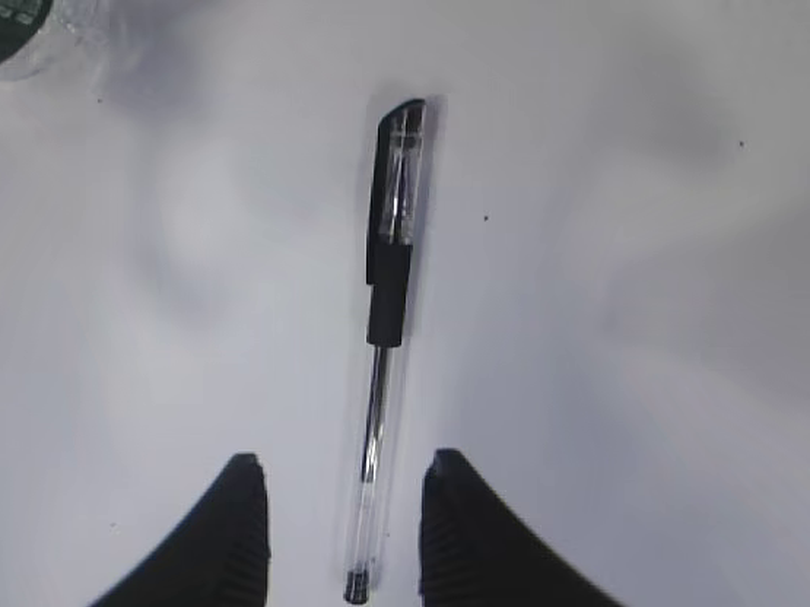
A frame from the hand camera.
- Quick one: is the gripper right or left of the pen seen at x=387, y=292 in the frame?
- left
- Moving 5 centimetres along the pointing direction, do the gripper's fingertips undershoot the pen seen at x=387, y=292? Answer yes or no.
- yes
